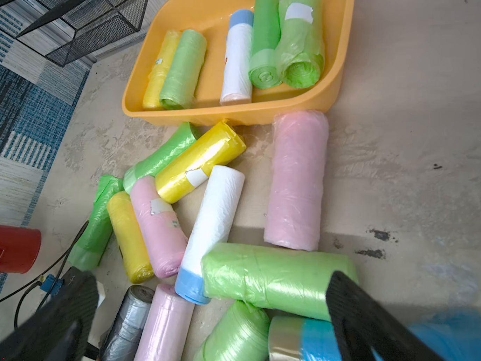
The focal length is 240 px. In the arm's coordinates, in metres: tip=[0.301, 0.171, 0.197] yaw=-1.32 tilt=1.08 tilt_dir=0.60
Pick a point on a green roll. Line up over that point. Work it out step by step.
Green roll: at (273, 278)
Spot straight below the gripper: (301, 295)
Offset right in the picture ~ -0.022 m
Offset up in the picture ~ 0.012 m
Picture right, in the arm's axes = (cos(yaw), sin(yaw)) = (cos(-1.32), sin(-1.32)) = (0.248, -0.969)
Picture up, in the arm's axes = (-sin(yaw), cos(yaw)) = (0.969, 0.248)
Move = offset right * picture right + offset up * picture up = -0.022 * (0.248, -0.969) + 0.012 * (0.969, 0.248) = (0.006, 0.024) m
Target = tip + move = (0.301, 0.171) + (0.006, 0.024) = (0.307, 0.195) m
Distance to move = sqrt(0.006**2 + 0.024**2) = 0.025 m
Already lined up (within 0.02 m)? 0.025 >= 0.02, so no
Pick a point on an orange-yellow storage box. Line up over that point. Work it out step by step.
Orange-yellow storage box: at (242, 116)
Spot straight below the gripper: (301, 295)
Offset right in the picture ~ -0.033 m
Offset up in the picture ~ 0.177 m
Picture right, in the arm's axes = (cos(yaw), sin(yaw)) = (cos(-1.32), sin(-1.32)) = (0.248, -0.969)
Picture up, in the arm's axes = (-sin(yaw), cos(yaw)) = (0.969, 0.248)
Move = offset right * picture right + offset up * picture up = -0.033 * (0.248, -0.969) + 0.177 * (0.969, 0.248) = (0.163, 0.076) m
Target = tip + move = (0.301, 0.171) + (0.163, 0.076) = (0.464, 0.247) m
Distance to move = sqrt(0.163**2 + 0.076**2) = 0.180 m
Already lined up (within 0.02 m)? 0.180 >= 0.02, so no
